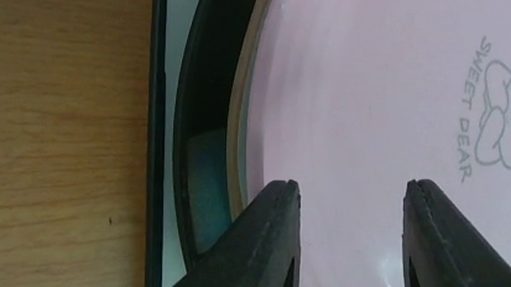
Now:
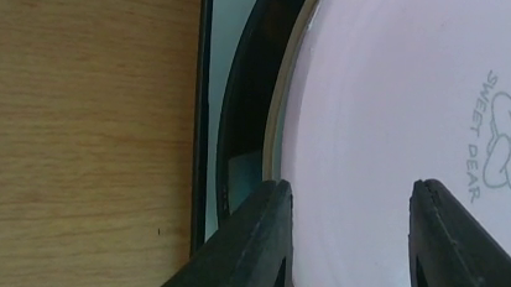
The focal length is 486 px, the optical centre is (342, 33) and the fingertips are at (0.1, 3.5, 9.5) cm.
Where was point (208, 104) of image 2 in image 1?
[164, 76]
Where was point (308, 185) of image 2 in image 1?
[282, 167]
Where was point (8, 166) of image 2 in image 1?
out of view
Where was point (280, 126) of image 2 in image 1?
[246, 102]
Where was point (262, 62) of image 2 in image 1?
[227, 25]
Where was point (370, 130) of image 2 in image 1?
[351, 104]
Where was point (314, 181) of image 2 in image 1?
[289, 162]
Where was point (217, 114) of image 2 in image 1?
[174, 87]
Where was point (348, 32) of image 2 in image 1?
out of view
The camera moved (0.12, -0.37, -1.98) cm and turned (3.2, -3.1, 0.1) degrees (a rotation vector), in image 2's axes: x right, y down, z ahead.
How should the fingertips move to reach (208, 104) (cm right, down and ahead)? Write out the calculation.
Same point in image 1: (164, 76)
Lens distortion: small
Without the rotation = (164, 76) rotated by (-3.2, 3.1, -0.1) degrees = (192, 103)
Disparity in x = 192 − 208 = -16 px
Pixels from centre = 192 − 342 = -150 px
Depth = (focal length × move right − pixels from centre × move ahead) / disparity = (486 × 0.12 − (-150) × (-1.98)) / (-16) = (58.32 − 297) / (-16) = -238.68 / (-16) = 14.9 cm
Right of the camera = (x − centre x) × depth / focal length = (208 − 342) × 14.9 / 486 = -4.1 cm
Down from the camera = (y − centre y) × depth / focal length = (104 − 33) × 14.9 / 486 = 2.2 cm
Offset = (right, down, depth) − fingertips = (-4.1, 2.2, 14.9) − (0.1, 3.5, 9.5) = (-4.2, -1.3, 5.4) cm
Would closing now pinch that exact spot? no
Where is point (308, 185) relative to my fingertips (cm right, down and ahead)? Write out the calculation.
Same point in image 1: (282, 167)
Lens distortion: small
Without the rotation = (282, 167) rotated by (-3.2, 3.1, -0.1) degrees = (308, 196)
Disparity in y = 196 − 185 = 11 px
Pixels from centre = 196 − 33 = 163 px
Depth = (focal length × move down − pixels from centre × move ahead) / disparity = (486 × (-0.37) − 163 × (-1.98)) / 11 = (-179.82 − (-322.74)) / 11 = 142.92 / 11 = 13.0 cm
Right of the camera = (x − centre x) × depth / focal length = (308 − 342) × 13.0 / 486 = -0.9 cm
Down from the camera = (y − centre y) × depth / focal length = (185 − 33) × 13.0 / 486 = 4.1 cm
Offset = (right, down, depth) − fingertips = (-0.9, 4.1, 13.0) − (0.1, 3.5, 9.5) = (-1.0, 0.6, 3.5) cm
Would closing now pinch that exact spot? no
